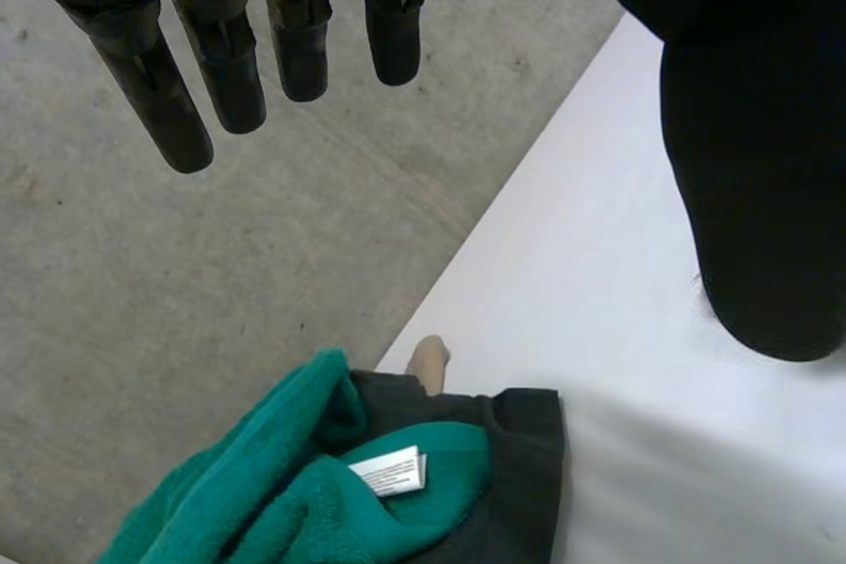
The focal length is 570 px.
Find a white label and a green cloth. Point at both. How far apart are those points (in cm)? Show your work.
White label: at (399, 472), depth ≈ 31.5 cm
Green cloth: at (259, 506), depth ≈ 29.9 cm
Gap in the image plane ≈ 7.4 cm
Depth gap = 31.5 - 29.9 = 1.6 cm
Straight-line distance = √(gap in the image plane² + depth gap²) = √(7.4² + 1.6²) = 7.6 cm
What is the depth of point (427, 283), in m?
0.700
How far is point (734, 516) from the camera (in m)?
0.224
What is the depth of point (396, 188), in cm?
67.8
